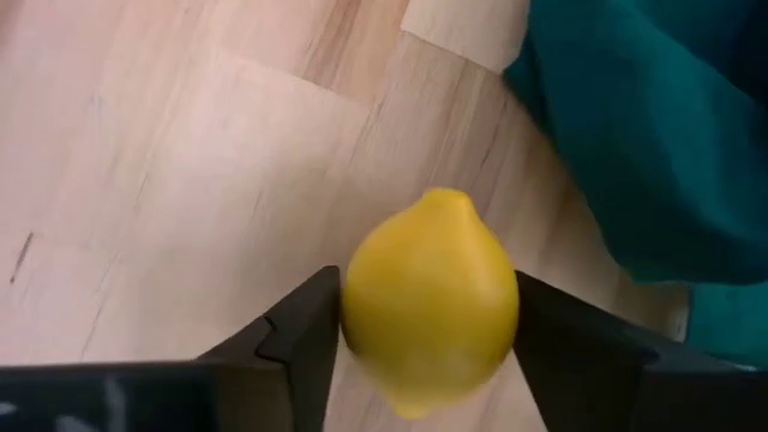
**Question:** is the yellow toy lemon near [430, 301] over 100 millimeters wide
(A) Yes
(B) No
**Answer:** (B) No

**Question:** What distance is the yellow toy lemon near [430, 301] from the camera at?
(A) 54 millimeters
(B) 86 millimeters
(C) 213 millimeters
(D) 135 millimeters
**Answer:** (B) 86 millimeters

